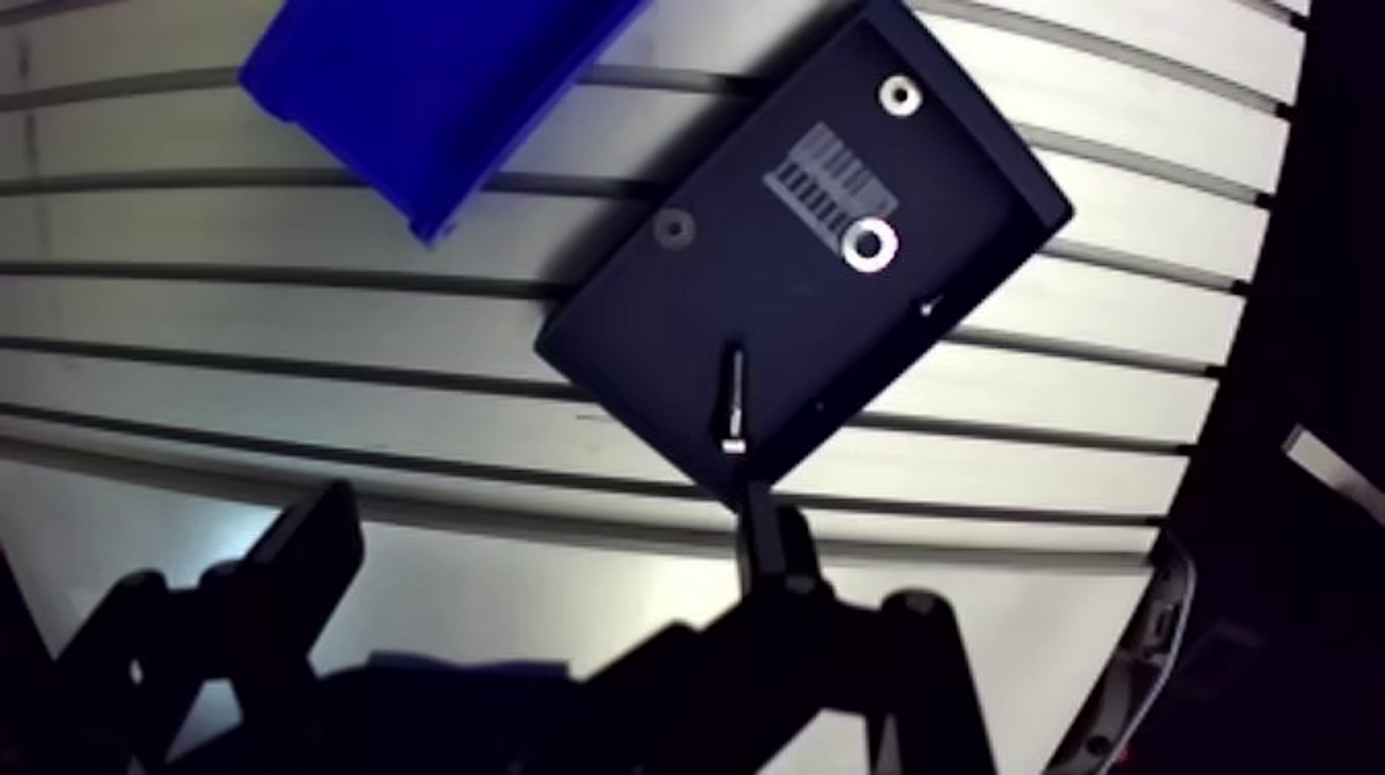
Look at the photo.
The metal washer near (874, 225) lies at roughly 33 cm from the camera.
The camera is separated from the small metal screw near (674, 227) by 33 cm.
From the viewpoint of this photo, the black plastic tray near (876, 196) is 32 cm away.
